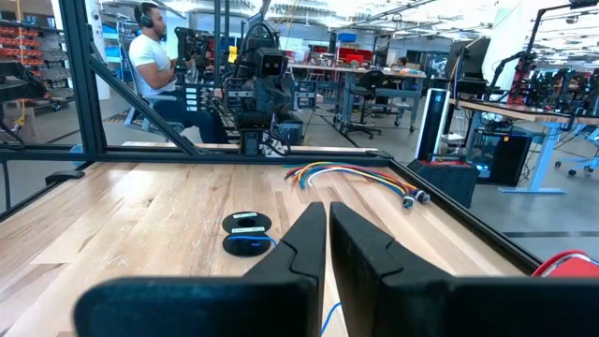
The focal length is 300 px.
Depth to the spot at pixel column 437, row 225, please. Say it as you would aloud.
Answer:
fifty-two centimetres
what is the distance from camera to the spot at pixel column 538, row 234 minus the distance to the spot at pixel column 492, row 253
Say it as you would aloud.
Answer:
one hundred seventy-four centimetres
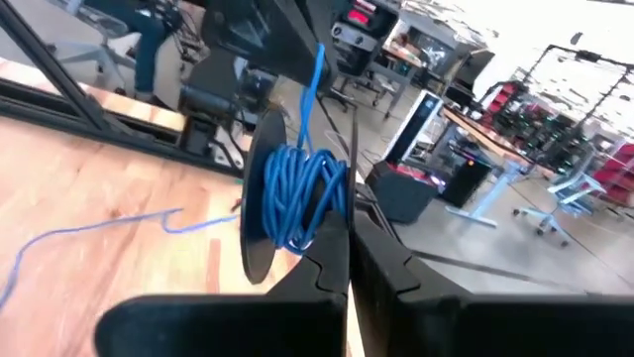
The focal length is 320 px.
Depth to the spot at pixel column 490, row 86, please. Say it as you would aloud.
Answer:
three hundred thirty-nine centimetres
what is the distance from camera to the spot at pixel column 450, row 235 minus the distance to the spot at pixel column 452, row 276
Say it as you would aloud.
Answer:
fifty-one centimetres
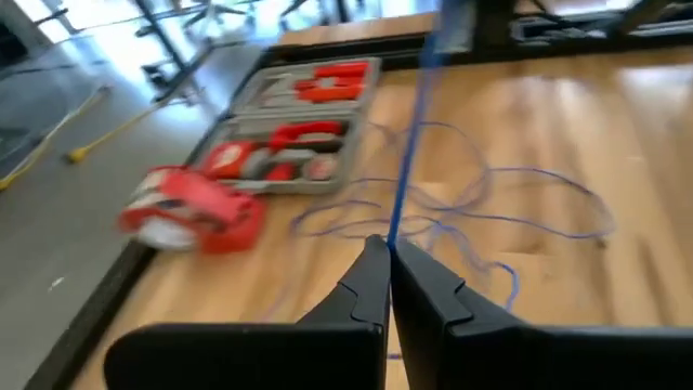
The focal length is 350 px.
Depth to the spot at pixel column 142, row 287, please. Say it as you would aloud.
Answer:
thirty-eight centimetres
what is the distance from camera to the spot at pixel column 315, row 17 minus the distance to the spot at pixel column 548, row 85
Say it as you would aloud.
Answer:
two hundred forty-seven centimetres
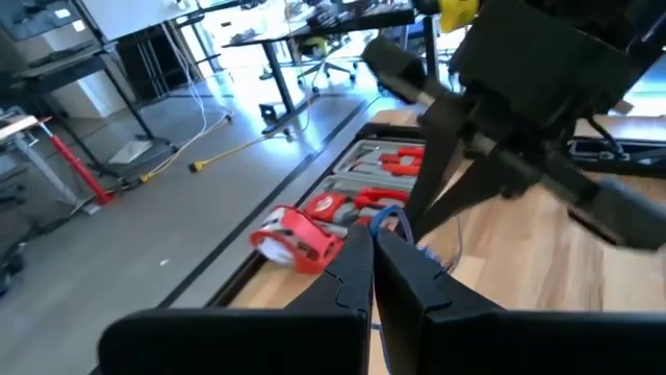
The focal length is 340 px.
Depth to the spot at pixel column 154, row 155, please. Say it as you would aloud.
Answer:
three hundred eleven centimetres
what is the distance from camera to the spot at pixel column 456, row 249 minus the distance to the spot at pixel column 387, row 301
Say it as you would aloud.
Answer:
thirty-nine centimetres
